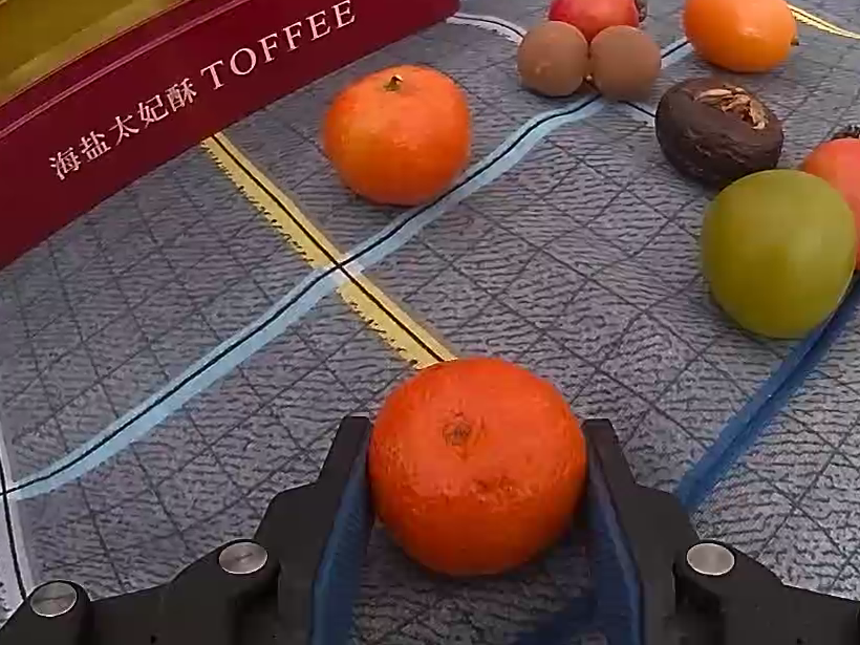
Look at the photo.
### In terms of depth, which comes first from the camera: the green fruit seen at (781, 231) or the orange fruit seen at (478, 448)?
The orange fruit

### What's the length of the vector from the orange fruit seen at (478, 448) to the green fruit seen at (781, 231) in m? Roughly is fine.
0.08 m

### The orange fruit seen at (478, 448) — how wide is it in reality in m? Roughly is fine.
0.04 m

